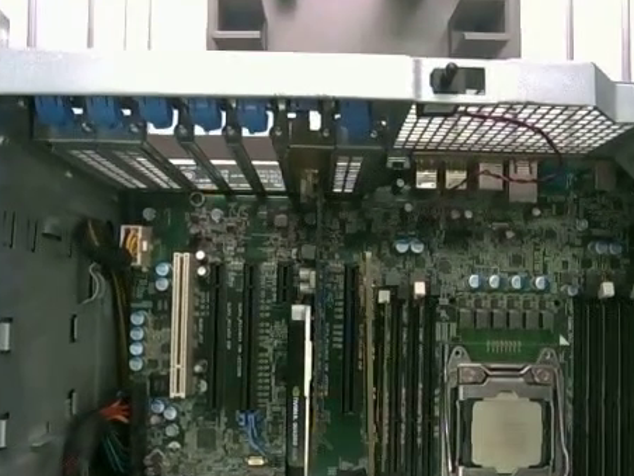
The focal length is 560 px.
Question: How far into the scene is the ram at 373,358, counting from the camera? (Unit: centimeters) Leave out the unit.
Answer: 33.4

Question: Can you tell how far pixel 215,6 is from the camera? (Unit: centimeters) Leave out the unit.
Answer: 33.8

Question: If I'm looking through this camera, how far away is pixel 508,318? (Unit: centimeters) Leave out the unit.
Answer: 33.4

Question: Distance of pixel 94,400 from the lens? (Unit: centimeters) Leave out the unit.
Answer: 30.3

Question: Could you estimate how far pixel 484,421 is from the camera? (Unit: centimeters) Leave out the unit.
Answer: 32.4

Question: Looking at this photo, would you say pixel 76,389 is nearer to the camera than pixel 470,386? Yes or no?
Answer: Yes

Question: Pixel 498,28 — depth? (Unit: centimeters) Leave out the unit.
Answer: 34.6

